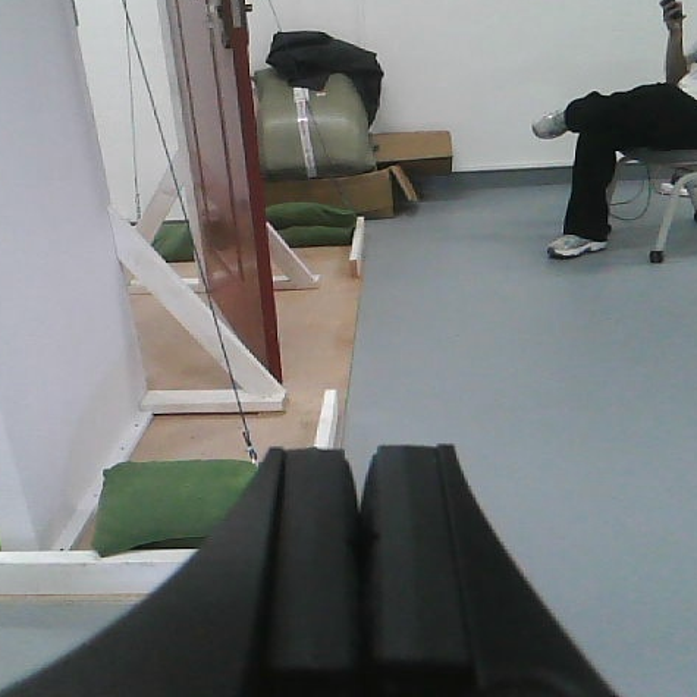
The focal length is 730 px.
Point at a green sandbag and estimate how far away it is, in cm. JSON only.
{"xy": [157, 505], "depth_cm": 133.9}
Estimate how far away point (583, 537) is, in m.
1.448
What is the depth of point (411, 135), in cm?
395.5
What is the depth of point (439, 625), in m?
0.081
